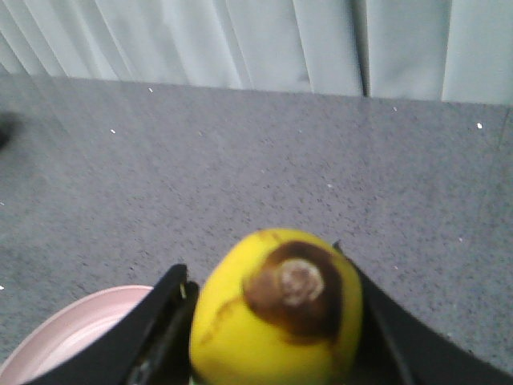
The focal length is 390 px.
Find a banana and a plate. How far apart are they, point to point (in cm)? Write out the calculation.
Banana: at (276, 321), depth ≈ 7.5 cm
Plate: at (88, 318), depth ≈ 38.8 cm
Gap across the image ≈ 19.7 cm
Depth gap = 38.8 − 7.5 = 31.3 cm
Straight-line distance = √(gap across the image² + depth gap²) = √(19.7² + 31.3²) = 37.0 cm
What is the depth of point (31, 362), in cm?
36.6
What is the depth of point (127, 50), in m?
0.81
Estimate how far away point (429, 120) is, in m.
0.52
